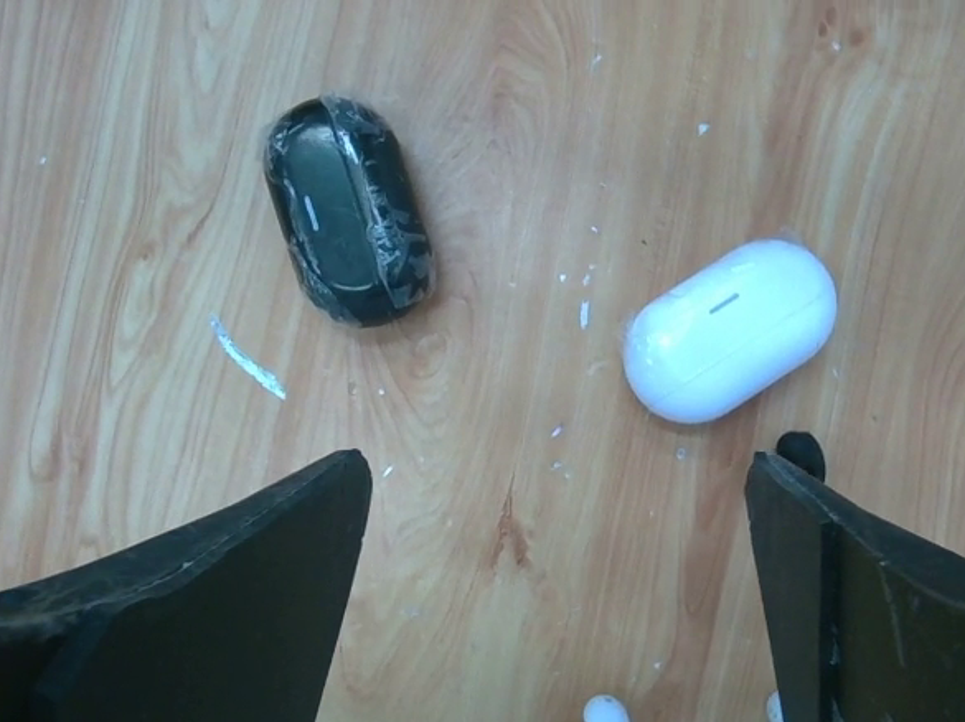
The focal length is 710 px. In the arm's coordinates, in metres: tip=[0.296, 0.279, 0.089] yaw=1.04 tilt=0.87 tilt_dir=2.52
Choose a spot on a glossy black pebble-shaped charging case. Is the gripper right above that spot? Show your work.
Glossy black pebble-shaped charging case: at (334, 160)
Where the gripper would land: (535, 446)
Error right in the picture ≈ -0.056 m
Error up in the picture ≈ 0.082 m
Picture right, in the arm's axes = (cos(yaw), sin(yaw)) = (cos(1.04), sin(1.04)) = (0.506, 0.862)
Picture up, in the arm's axes = (-sin(yaw), cos(yaw)) = (-0.862, 0.506)
Move = error right * picture right + error up * picture up = -0.056 * (0.506, 0.862) + 0.082 * (-0.862, 0.506) = (-0.099, -0.007) m
Goal = tip + move = (0.296, 0.279) + (-0.099, -0.007) = (0.197, 0.272) m
Distance to move = sqrt((-0.099)^2 + (-0.007)^2) = 0.099 m
Lined up (within 0.02 m)? 0.099 >= 0.02, so no
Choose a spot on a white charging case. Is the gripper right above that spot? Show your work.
White charging case: at (721, 337)
Where the gripper would land: (535, 446)
Error right in the picture ≈ 0.052 m
Error up in the picture ≈ 0.033 m
Picture right, in the arm's axes = (cos(yaw), sin(yaw)) = (cos(1.04), sin(1.04)) = (0.506, 0.862)
Picture up, in the arm's axes = (-sin(yaw), cos(yaw)) = (-0.862, 0.506)
Move = error right * picture right + error up * picture up = 0.052 * (0.506, 0.862) + 0.033 * (-0.862, 0.506) = (-0.002, 0.062) m
Goal = tip + move = (0.296, 0.279) + (-0.002, 0.062) = (0.294, 0.341) m
Distance to move = sqrt((-0.002)^2 + 0.062^2) = 0.062 m
Lined up (within 0.02 m)? 0.062 >= 0.02, so no
